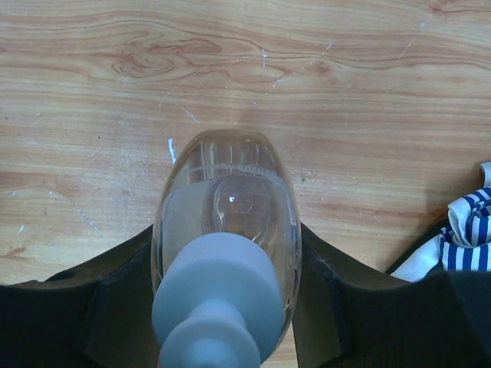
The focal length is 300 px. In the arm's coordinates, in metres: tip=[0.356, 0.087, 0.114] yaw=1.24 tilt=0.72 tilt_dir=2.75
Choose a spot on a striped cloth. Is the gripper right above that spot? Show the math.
Striped cloth: pixel (462, 243)
Where the gripper would land: (230, 221)
Gap right in the image ≈ 0.178 m
Gap up in the image ≈ -0.038 m
Image right, in the arm's axes = (cos(yaw), sin(yaw)) = (cos(1.24), sin(1.24)) = (0.325, 0.946)
Image up, in the arm's axes = (-sin(yaw), cos(yaw)) = (-0.946, 0.325)
Move = gap right · image right + gap up · image up = 0.178 · (0.325, 0.946) + (-0.038) · (-0.946, 0.325) = (0.094, 0.156) m
New position = tip + move = (0.356, 0.087) + (0.094, 0.156) = (0.450, 0.243) m
Length of the move = √(0.094² + 0.156²) = 0.182 m
Lined up (within 0.02 m)? 0.182 ≥ 0.02, so no
